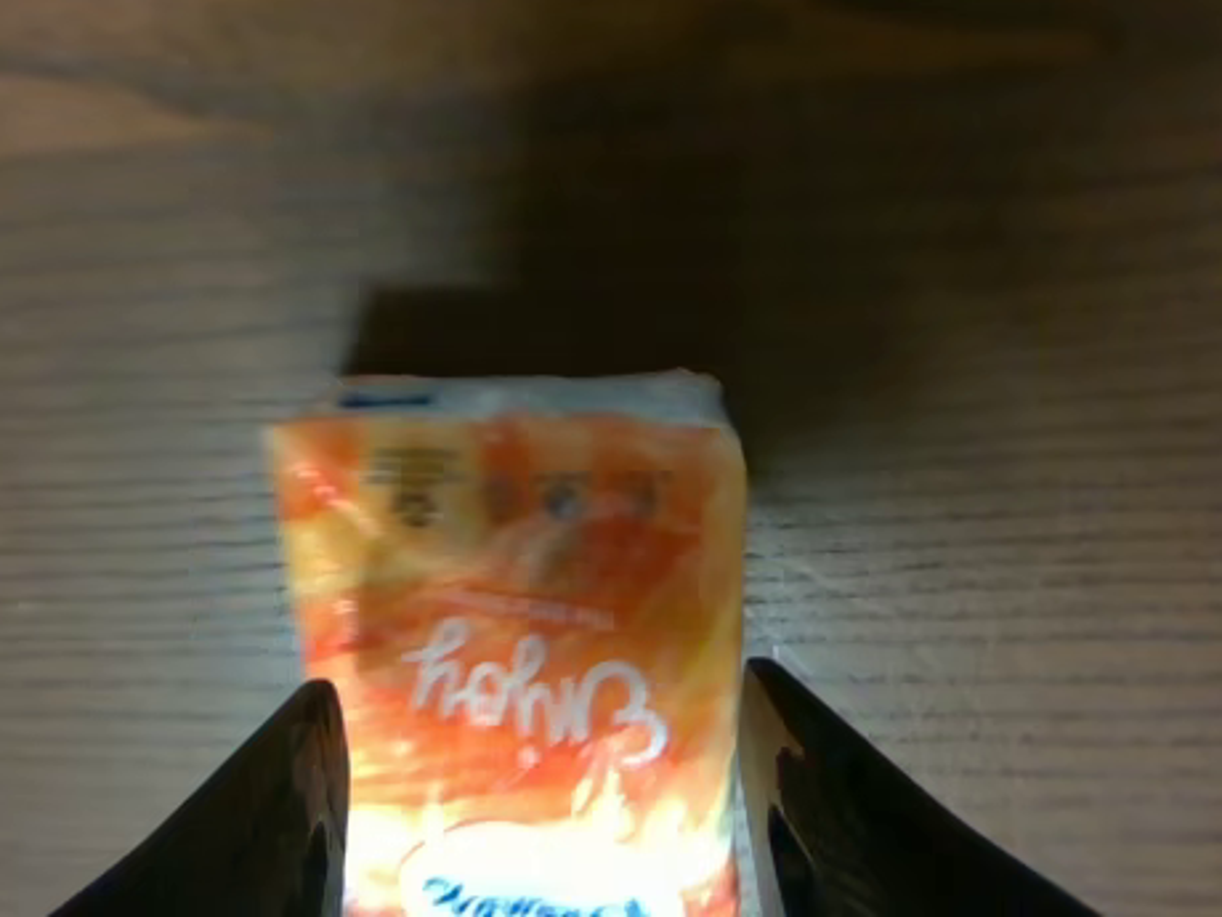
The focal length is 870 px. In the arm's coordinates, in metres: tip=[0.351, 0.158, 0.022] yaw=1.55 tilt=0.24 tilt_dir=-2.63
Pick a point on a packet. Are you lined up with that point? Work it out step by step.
Packet: pixel (524, 572)
Where the gripper would land: (522, 739)
Error right in the picture ≈ 0.001 m
Error up in the picture ≈ 0.019 m
Picture right, in the arm's axes = (cos(yaw), sin(yaw)) = (cos(1.55), sin(1.55)) = (0.021, 1.000)
Picture up, in the arm's axes = (-sin(yaw), cos(yaw)) = (-1.000, 0.021)
Move = error right × picture right + error up × picture up = 0.001 × (0.021, 1.000) + 0.019 × (-1.000, 0.021) = (-0.019, 0.001) m
Target = tip + move = (0.351, 0.158) + (-0.019, 0.001) = (0.332, 0.159) m
Length of the move = √((-0.019)² + 0.001²) = 0.019 m
Lined up (within 0.02 m)? 0.019 < 0.02, so yes
